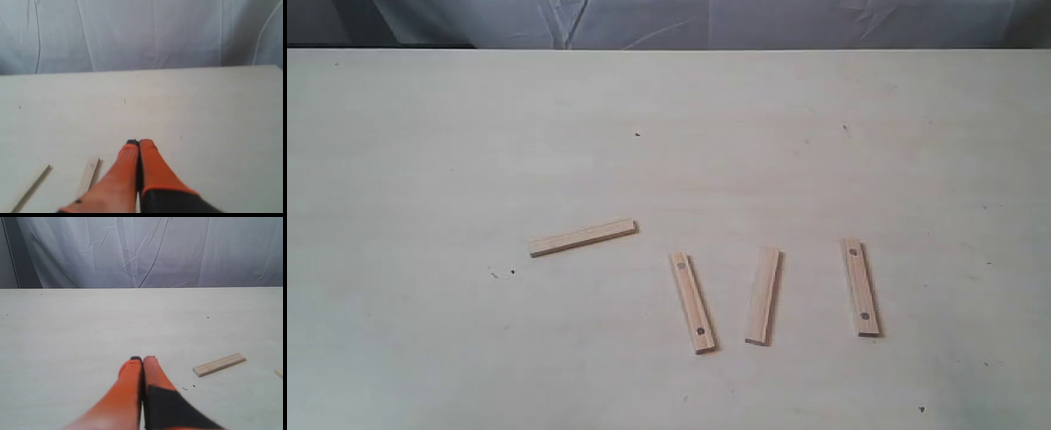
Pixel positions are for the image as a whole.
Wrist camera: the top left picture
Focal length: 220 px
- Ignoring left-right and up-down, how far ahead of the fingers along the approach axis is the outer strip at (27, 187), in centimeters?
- about 16.8 cm
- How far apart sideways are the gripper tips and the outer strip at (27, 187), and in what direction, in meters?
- 0.171 m left
